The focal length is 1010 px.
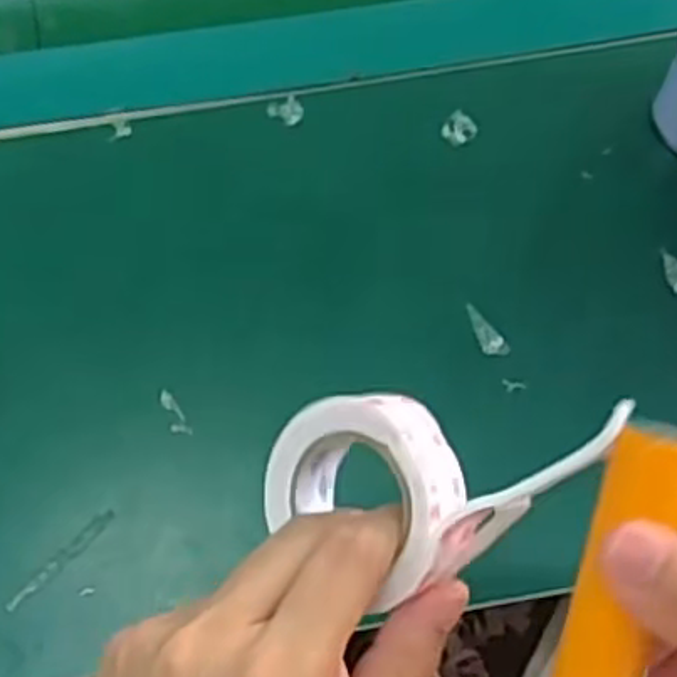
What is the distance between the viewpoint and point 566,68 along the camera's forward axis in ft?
1.57

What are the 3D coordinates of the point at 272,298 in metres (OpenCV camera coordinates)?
(-0.029, -0.018, 0.454)

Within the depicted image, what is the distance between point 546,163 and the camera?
1.538 ft

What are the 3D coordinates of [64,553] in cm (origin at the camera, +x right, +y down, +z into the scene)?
(-11.3, 8.9, 41.6)

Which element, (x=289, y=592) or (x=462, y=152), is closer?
(x=289, y=592)

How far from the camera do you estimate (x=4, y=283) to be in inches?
17.89

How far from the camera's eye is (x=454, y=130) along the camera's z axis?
47.5 centimetres

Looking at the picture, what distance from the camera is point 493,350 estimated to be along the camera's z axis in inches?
17.27

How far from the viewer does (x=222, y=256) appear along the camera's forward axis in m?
0.46

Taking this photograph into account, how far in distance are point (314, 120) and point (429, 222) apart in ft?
0.24

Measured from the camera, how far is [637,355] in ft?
1.43

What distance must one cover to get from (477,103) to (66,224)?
0.20 m

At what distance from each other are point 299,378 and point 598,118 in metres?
0.19

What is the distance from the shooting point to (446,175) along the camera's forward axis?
1.540 feet

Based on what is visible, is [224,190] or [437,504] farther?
[224,190]

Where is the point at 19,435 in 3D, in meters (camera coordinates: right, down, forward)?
(-0.136, 0.042, 0.433)

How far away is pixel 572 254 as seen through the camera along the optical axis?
459 millimetres

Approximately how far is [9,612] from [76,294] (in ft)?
0.46

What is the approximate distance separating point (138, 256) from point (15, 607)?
6.35 inches

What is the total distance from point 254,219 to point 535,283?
0.432ft

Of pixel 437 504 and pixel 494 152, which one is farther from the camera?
pixel 494 152
